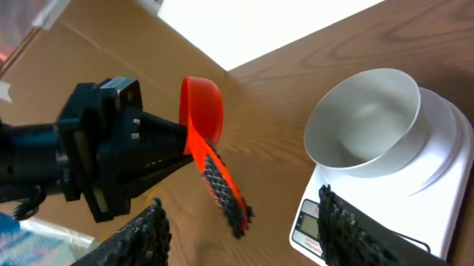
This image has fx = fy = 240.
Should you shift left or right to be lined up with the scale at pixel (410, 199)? right
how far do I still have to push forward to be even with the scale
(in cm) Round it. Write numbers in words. ten centimetres
